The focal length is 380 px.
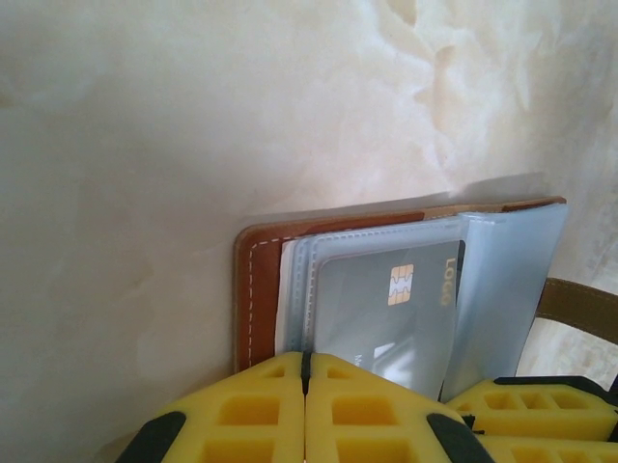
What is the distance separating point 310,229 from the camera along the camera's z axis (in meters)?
0.087

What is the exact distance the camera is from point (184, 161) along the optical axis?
69 millimetres

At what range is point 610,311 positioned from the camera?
0.468 ft

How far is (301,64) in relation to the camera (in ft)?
0.255

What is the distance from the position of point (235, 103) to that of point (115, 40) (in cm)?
2.2

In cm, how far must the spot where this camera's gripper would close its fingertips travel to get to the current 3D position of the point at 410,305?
3.7

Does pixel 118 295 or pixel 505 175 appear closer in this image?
pixel 118 295

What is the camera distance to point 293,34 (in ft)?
0.245

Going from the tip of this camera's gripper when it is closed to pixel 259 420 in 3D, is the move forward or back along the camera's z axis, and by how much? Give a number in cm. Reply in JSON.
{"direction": "back", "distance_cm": 2.1}

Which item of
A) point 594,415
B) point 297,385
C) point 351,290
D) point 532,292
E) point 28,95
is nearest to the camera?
point 28,95

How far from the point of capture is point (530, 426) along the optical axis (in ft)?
0.421

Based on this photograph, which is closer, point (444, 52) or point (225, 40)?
point (225, 40)

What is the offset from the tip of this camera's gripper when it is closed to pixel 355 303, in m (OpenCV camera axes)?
(0.013, -0.017, 0.004)

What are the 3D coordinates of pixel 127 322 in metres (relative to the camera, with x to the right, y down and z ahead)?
(-0.033, 0.017, 0.071)

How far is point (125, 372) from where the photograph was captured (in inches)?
2.89

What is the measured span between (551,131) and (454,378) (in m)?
0.106

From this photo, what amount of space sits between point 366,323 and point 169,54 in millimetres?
77

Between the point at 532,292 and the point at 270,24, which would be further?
the point at 532,292

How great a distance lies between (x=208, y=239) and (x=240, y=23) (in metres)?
0.041

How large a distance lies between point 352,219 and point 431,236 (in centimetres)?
2.8

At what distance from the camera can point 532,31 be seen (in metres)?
0.124

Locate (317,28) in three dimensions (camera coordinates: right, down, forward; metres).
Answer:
(0.003, -0.042, 0.077)

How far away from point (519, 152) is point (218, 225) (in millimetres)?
121

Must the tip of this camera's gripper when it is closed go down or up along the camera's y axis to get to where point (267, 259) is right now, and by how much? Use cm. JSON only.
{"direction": "up", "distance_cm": 2.9}

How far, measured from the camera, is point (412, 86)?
0.098m

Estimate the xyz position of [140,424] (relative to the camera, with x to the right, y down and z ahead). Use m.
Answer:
(-0.034, 0.040, 0.078)

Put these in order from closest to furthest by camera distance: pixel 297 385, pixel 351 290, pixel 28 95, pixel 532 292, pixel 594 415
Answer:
pixel 28 95 < pixel 297 385 < pixel 351 290 < pixel 594 415 < pixel 532 292
